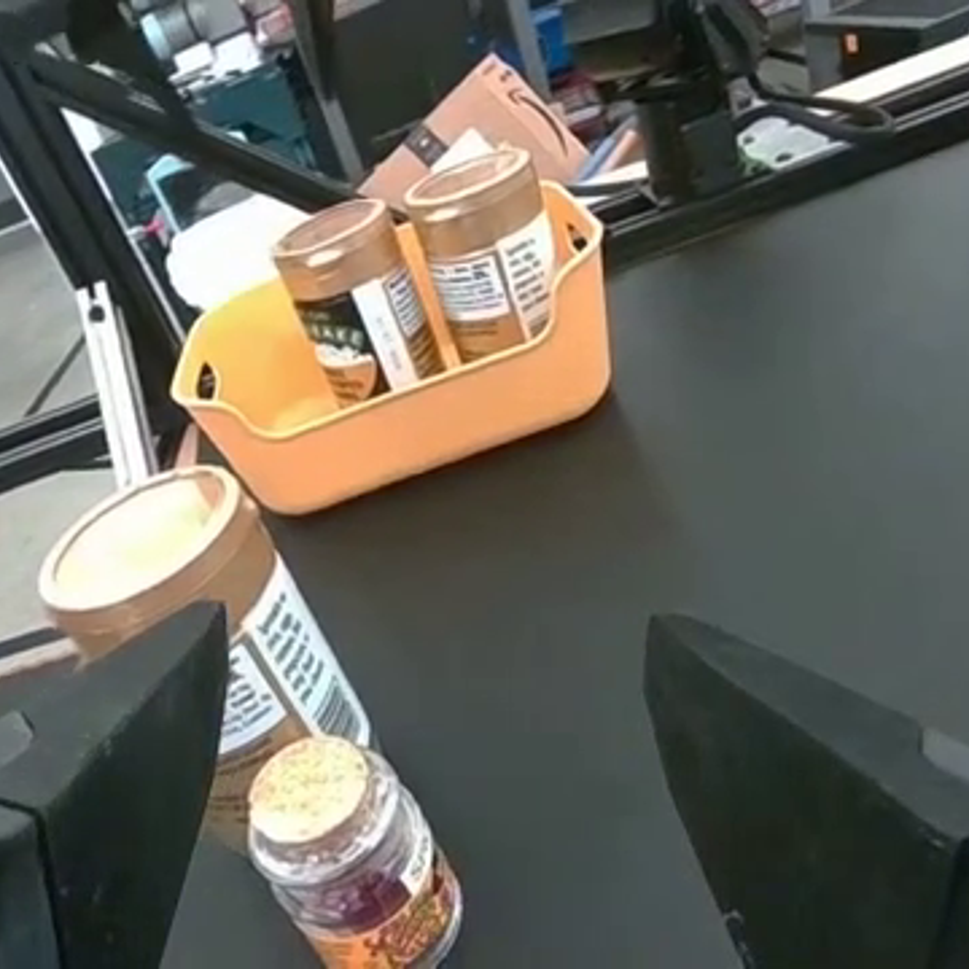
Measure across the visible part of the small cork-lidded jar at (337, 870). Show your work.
Real size ≈ 4.0 cm
Opposite edges: (280, 906), (425, 817)
Size in pixels = √((425 - 280)² + (906 - 817)²) = 170 px
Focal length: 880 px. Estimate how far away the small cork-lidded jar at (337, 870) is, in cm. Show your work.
Distance = focal length · real size / size in pixels = 880 · 4.0 / 170 = 20.7 cm
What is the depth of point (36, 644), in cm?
204.7
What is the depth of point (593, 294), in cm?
36.6
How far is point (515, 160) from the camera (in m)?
0.377
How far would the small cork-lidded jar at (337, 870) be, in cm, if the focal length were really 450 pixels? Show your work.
Distance = focal length · real size / size in pixels = 450 · 4.0 / 170 = 10.6 cm
